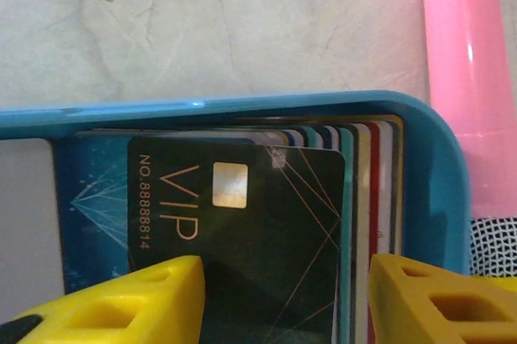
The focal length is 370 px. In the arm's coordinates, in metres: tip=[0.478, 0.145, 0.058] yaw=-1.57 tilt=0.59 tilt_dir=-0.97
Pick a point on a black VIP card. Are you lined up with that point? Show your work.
Black VIP card: at (257, 221)
Spot straight below the gripper: (287, 277)
Error right in the image ≈ -0.006 m
Error up in the image ≈ 0.014 m
Image right, in the arm's axes = (cos(yaw), sin(yaw)) = (cos(-1.57), sin(-1.57)) = (0.001, -1.000)
Image up, in the arm's axes = (-sin(yaw), cos(yaw)) = (1.000, 0.001)
Move = error right * image right + error up * image up = -0.006 * (0.001, -1.000) + 0.014 * (1.000, 0.001) = (0.014, 0.006) m
Target = tip + move = (0.478, 0.145) + (0.014, 0.006) = (0.492, 0.151) m
Distance to move = sqrt(0.014^2 + 0.006^2) = 0.015 m
Lined up (within 0.02 m)? 0.015 < 0.02, so yes
